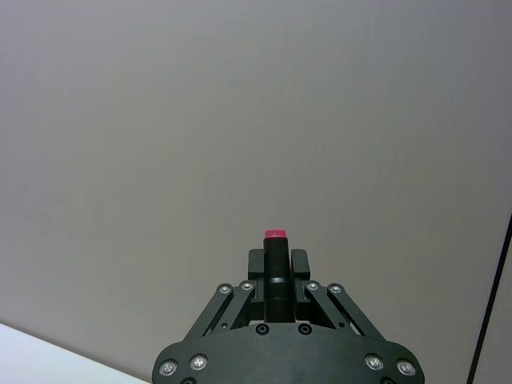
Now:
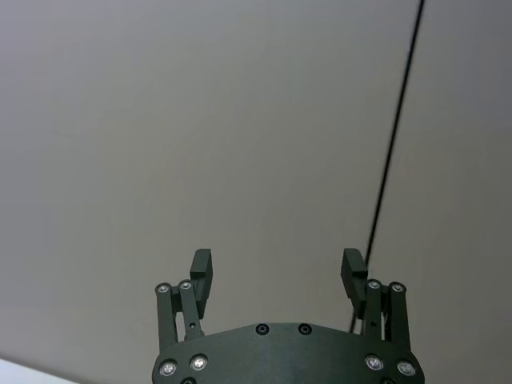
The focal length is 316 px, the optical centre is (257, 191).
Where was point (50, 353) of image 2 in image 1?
[133, 356]
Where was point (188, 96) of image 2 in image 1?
[288, 88]
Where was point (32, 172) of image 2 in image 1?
[120, 173]
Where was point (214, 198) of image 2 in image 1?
[315, 198]
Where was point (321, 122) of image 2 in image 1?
[444, 112]
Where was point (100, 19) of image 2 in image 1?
[195, 13]
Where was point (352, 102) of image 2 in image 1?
[485, 86]
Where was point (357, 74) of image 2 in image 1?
[493, 54]
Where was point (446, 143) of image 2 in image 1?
out of view
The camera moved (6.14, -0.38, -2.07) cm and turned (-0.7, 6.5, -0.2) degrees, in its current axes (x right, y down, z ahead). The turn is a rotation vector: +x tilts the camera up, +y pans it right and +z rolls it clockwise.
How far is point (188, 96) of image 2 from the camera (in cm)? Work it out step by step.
In image 1: (288, 88)
Lens distortion: small
With the camera's turn undone = (288, 88) rotated by (0.7, -6.5, 0.2) degrees = (252, 84)
Parallax in x = 252 - 188 = 64 px
Pixels from centre = 252 - 257 = -5 px
Depth = (focal length * move right - pixels from centre * move ahead) / parallax = (316 * 6.14 - (-5) * (-2.07)) / 64 = (1940.24 - 10.35) / 64 = 1929.89 / 64 = 30.2 cm
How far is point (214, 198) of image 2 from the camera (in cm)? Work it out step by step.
In image 1: (315, 198)
Lens distortion: small
With the camera's turn undone = (315, 198) rotated by (0.7, -6.5, 0.2) degrees = (279, 194)
Parallax in x = 279 - 214 = 65 px
Pixels from centre = 279 - 257 = 22 px
Depth = (focal length * move right - pixels from centre * move ahead) / parallax = (316 * 6.14 - 22 * (-2.07)) / 65 = (1940.24 - (-45.54)) / 65 = 1985.78 / 65 = 30.6 cm
